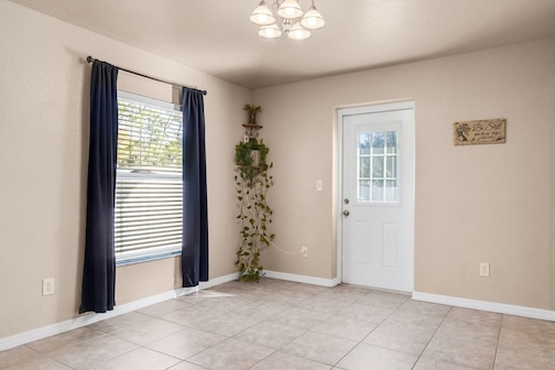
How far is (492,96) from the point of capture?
11.4 ft

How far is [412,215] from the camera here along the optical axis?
4.07m

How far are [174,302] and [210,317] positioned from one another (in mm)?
681

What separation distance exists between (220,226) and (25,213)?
211 centimetres

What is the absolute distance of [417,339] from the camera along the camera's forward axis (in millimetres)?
2819

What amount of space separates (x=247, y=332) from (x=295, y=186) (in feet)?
7.12

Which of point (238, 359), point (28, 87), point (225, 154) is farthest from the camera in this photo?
point (225, 154)

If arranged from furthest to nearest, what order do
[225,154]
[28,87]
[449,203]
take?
[225,154] > [449,203] > [28,87]

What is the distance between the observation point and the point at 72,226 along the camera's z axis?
10.8 ft

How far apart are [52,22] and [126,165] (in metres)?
1.29

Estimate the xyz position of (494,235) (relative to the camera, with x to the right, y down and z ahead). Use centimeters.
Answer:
(209, 48, 343)

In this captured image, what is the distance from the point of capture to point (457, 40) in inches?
132

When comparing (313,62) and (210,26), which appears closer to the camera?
(210,26)

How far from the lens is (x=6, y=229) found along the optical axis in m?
2.92

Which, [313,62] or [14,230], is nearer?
[14,230]

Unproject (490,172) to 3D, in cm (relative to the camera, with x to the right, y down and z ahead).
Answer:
(206, -12, 346)

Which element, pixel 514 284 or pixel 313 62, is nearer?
pixel 514 284

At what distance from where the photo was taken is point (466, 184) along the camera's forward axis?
3.59 meters

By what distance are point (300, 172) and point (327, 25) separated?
6.63 feet

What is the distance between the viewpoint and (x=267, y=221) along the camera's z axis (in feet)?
16.6

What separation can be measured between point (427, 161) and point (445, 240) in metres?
0.84

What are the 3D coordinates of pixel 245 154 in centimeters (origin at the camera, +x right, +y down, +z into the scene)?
(-41, -39, 487)

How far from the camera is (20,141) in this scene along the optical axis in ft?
9.86
